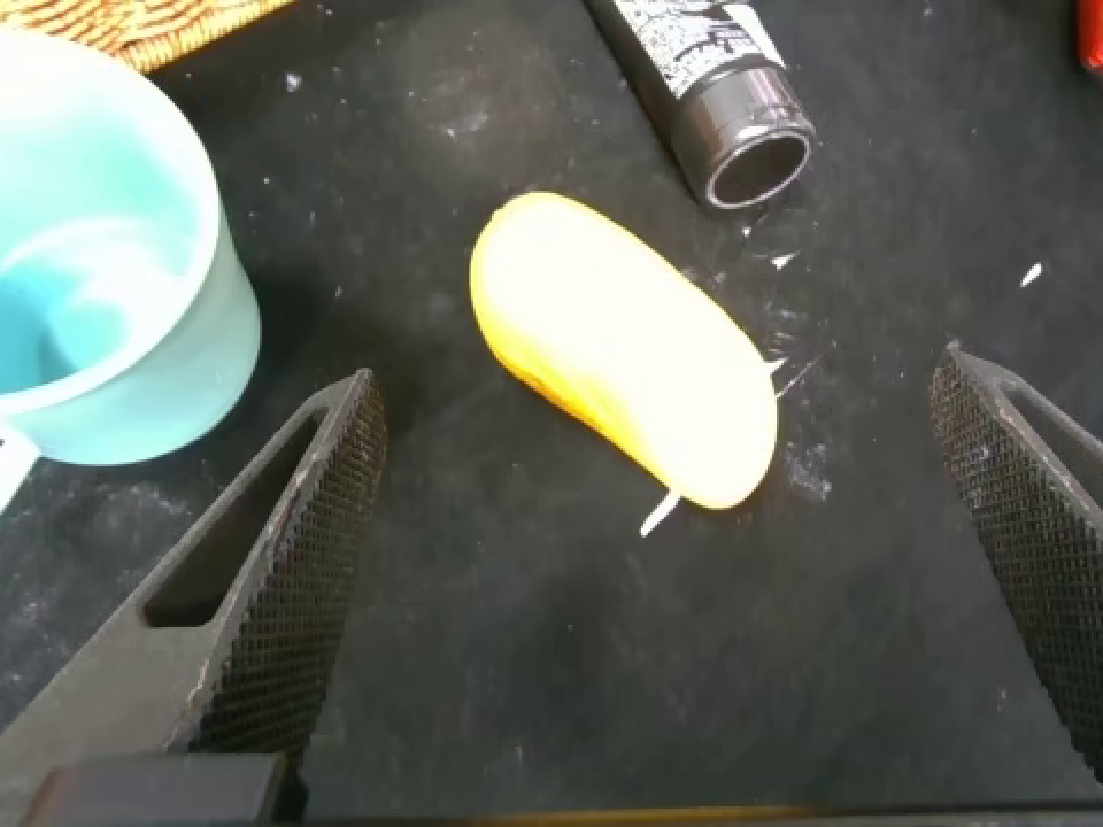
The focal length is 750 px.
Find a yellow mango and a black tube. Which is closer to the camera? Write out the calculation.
Yellow mango: pixel (623, 377), depth ≈ 22.3 cm
Black tube: pixel (708, 93), depth ≈ 26.3 cm
Comparison: 22.3 < 26.3
Closer to the camera: yellow mango
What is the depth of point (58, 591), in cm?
20.8
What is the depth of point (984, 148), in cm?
34.7
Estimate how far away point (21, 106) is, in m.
0.160
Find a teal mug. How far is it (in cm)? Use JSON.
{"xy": [35, 274], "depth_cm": 21.0}
